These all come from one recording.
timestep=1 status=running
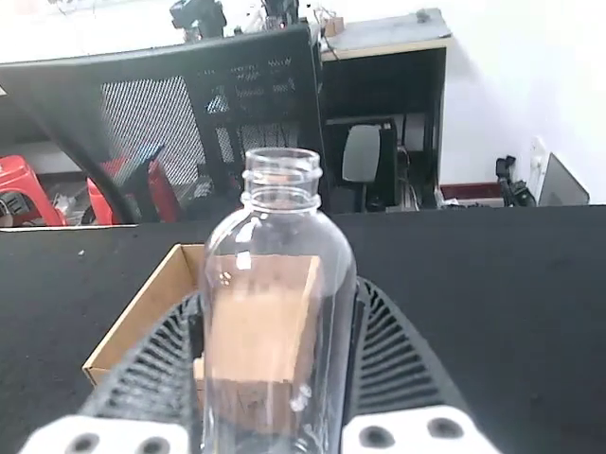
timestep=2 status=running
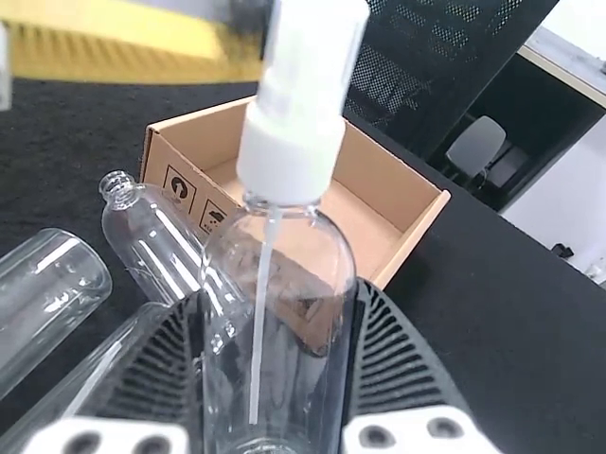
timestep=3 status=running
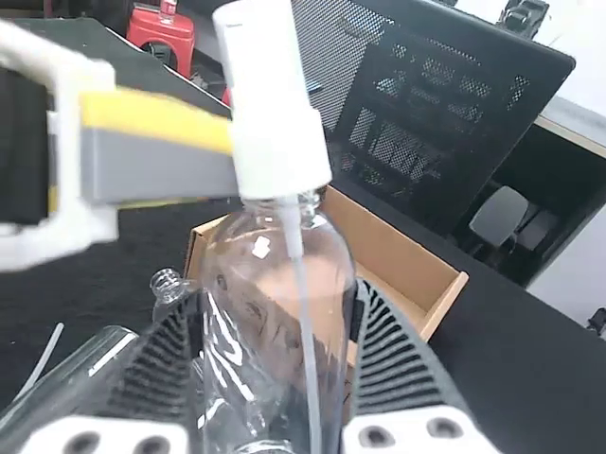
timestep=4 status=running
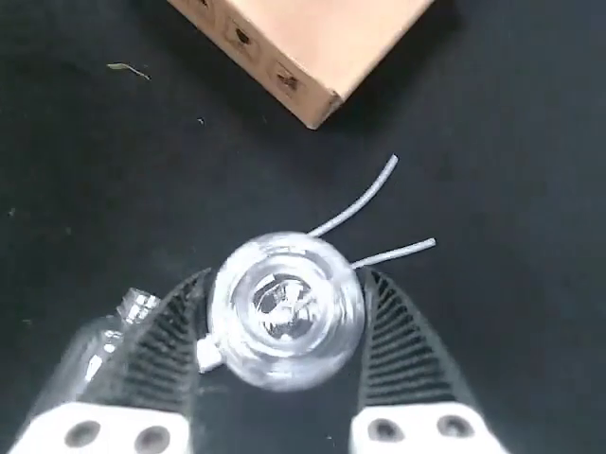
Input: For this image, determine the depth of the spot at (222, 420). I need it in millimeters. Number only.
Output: 228
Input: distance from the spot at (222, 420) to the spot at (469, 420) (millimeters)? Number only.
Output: 181
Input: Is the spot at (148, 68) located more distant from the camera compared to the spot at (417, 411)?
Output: Yes
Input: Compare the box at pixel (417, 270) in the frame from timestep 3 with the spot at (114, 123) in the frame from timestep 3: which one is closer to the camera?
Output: spot at (114, 123) in the frame from timestep 3
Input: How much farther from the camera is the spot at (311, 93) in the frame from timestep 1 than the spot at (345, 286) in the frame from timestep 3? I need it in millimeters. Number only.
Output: 486
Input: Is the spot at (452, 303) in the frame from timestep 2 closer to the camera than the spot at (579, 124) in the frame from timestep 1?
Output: Yes
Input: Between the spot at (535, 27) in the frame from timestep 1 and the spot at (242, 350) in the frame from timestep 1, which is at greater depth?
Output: spot at (535, 27) in the frame from timestep 1
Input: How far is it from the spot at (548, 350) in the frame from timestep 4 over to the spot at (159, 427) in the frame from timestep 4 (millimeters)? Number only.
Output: 268
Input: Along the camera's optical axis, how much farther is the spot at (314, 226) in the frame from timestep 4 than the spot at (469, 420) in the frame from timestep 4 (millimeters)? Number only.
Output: 171
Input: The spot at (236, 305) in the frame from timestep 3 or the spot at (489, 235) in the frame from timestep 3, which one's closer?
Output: spot at (236, 305) in the frame from timestep 3
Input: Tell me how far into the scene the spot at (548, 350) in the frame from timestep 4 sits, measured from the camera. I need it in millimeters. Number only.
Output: 269
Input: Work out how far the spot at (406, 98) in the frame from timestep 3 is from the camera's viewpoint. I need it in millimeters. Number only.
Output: 608
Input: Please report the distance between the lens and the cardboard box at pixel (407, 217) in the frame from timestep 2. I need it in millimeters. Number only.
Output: 349
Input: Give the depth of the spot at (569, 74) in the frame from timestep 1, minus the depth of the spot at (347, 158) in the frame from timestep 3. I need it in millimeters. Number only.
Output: 455
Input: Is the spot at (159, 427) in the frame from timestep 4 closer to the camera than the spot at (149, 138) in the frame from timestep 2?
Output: Yes
